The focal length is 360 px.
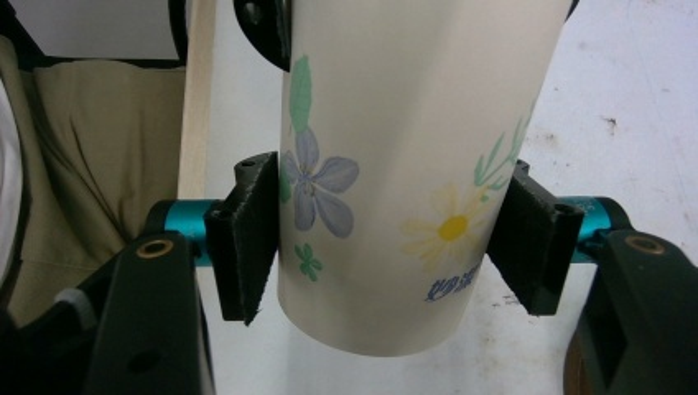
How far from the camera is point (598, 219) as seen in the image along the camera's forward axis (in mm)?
70

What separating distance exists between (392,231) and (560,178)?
203mm

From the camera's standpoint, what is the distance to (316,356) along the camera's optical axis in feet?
0.57

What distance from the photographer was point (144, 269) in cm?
5.6

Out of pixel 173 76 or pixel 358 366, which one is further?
pixel 173 76

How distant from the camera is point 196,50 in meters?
0.21

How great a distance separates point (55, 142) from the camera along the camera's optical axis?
274 millimetres

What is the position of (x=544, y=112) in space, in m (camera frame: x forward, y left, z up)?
(0.233, -0.128, 0.055)

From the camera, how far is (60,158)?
27.2 cm

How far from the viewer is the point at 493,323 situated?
0.623 feet

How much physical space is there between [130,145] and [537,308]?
0.31 meters

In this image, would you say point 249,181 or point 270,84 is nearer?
point 249,181

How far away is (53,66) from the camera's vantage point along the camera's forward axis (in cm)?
30.7

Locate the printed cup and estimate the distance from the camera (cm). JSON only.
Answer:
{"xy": [402, 165], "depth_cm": 5.6}

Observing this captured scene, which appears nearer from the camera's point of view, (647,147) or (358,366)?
(358,366)

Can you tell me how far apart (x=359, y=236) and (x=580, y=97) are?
0.814ft

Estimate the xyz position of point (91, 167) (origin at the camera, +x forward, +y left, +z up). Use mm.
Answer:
(277, 200, 23)
